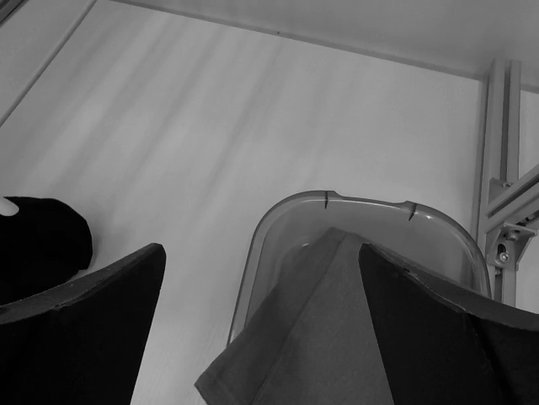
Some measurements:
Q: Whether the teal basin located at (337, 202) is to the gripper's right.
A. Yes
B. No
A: A. Yes
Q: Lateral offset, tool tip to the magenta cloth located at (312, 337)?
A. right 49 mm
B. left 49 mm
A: A. right 49 mm
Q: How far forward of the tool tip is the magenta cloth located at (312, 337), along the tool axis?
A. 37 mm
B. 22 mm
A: A. 37 mm
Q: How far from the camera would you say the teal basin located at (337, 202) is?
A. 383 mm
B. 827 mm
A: A. 383 mm
